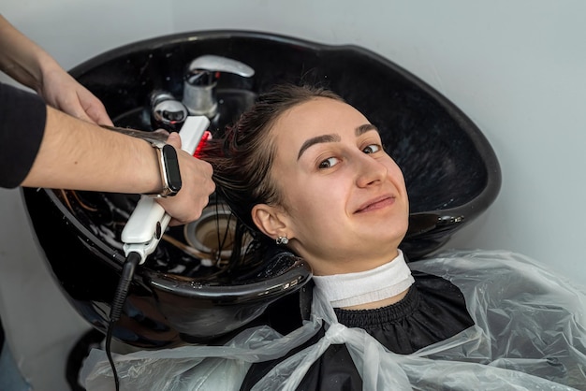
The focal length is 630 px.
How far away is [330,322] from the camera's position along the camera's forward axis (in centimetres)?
102

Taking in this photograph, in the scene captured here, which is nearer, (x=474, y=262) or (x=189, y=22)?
(x=474, y=262)

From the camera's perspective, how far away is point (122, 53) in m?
1.29

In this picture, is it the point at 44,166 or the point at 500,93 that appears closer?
the point at 44,166

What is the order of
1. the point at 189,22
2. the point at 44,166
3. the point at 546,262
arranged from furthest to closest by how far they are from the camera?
the point at 189,22, the point at 546,262, the point at 44,166

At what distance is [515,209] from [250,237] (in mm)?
540

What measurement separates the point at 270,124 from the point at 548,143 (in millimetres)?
528

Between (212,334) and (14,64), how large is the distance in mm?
621

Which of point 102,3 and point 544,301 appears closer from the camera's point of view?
point 544,301

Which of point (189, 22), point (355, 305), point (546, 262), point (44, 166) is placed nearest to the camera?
point (44, 166)

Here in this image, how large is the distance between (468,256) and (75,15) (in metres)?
0.96

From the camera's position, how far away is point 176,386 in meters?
0.99

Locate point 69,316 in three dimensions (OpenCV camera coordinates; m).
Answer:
(-0.61, 0.33, 1.73)

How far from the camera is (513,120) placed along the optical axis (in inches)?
48.7

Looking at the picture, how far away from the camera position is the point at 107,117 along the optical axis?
1.13m

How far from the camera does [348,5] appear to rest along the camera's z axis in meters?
1.41

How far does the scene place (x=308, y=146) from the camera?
104cm

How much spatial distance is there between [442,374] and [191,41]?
86 cm

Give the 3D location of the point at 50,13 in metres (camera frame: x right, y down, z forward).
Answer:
(-0.51, -0.38, 1.32)

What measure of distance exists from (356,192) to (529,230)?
1.49ft

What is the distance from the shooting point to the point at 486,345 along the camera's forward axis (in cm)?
104

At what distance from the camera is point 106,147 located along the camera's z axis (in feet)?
2.57

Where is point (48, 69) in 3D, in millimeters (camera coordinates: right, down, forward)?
(-425, -219, 1098)
